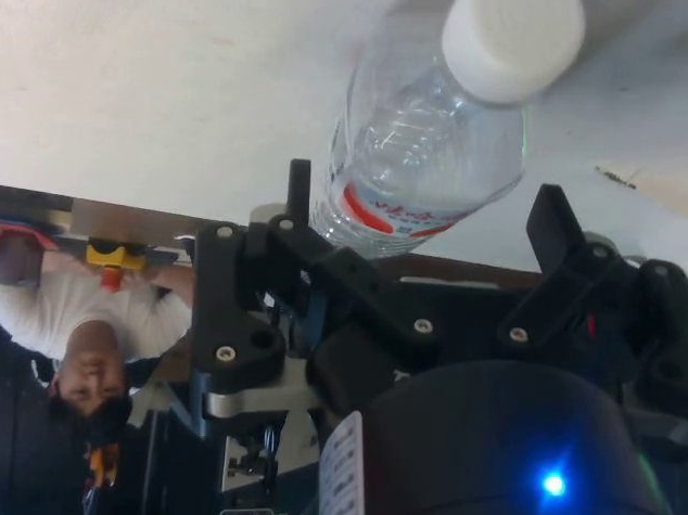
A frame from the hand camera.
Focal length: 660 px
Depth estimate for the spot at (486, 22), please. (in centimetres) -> approx. 15.8 cm
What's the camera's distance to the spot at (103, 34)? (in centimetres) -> approx. 26.5 cm
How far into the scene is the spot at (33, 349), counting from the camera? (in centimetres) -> approx. 179.3 cm
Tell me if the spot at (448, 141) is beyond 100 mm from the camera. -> yes
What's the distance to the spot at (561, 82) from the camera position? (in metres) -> approx. 0.267 m
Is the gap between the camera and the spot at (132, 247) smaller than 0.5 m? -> no
